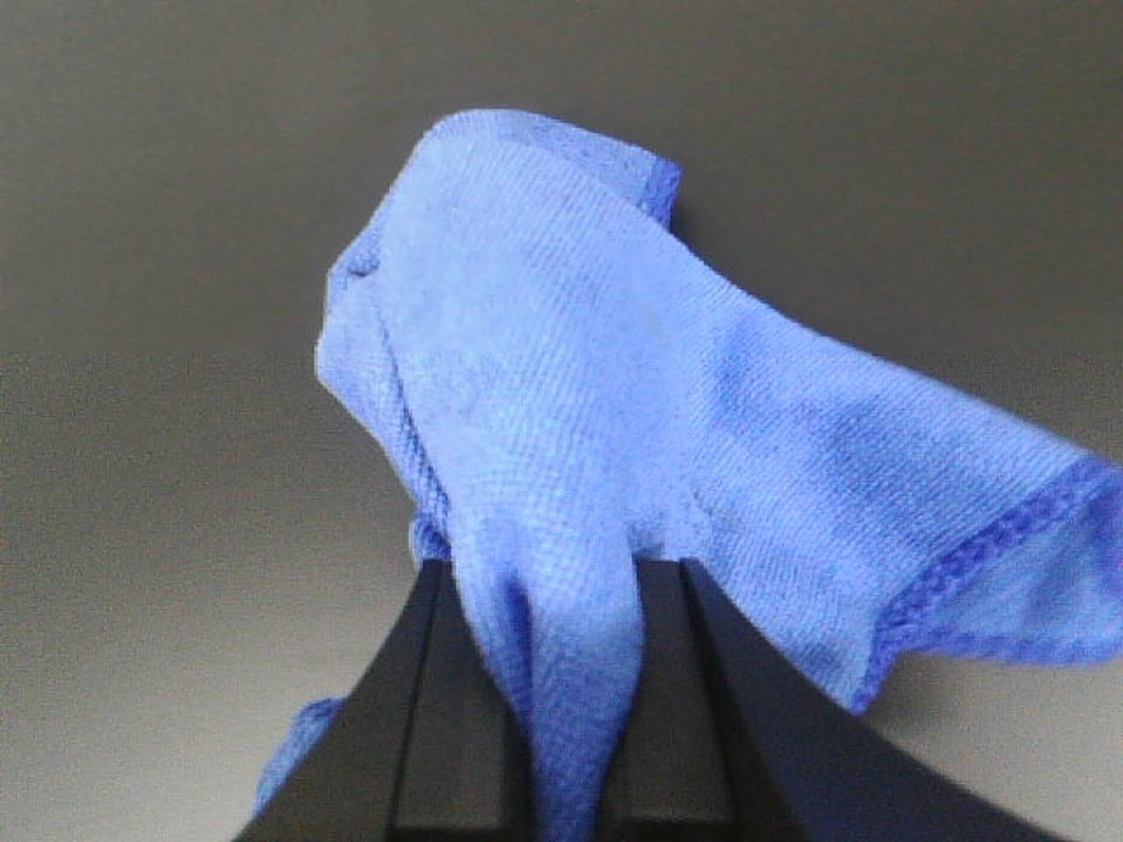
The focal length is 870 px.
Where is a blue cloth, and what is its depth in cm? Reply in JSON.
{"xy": [583, 404], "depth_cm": 11.2}
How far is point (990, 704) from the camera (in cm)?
15.4
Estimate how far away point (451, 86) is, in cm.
19.9
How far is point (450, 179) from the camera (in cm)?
12.6
